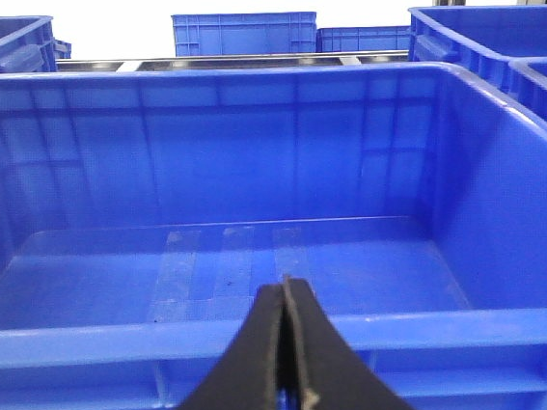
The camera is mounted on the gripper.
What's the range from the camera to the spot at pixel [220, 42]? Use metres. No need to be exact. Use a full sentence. In camera coordinates, the spot at pixel [220, 42] has a depth of 1.45m.
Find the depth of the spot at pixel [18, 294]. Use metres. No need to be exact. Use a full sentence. In this image, the depth of the spot at pixel [18, 294] is roughly 0.41m.
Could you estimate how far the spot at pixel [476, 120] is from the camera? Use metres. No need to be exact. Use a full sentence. The distance between the lens and the spot at pixel [476, 120] is 0.37m.
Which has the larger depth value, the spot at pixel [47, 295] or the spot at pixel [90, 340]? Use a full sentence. When the spot at pixel [47, 295] and the spot at pixel [90, 340] are compared by camera distance, the farther is the spot at pixel [47, 295].
